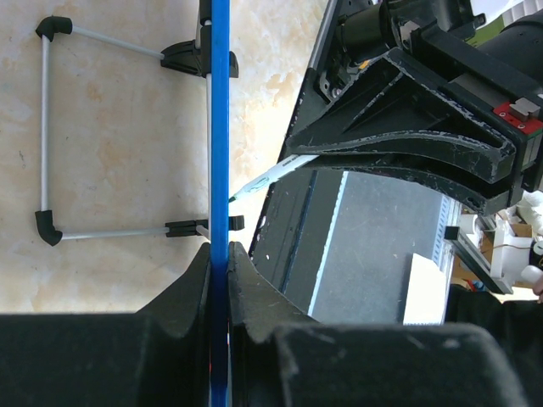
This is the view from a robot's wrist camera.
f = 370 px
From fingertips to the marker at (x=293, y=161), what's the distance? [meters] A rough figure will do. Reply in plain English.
The marker at (x=293, y=161) is 0.12 m away.
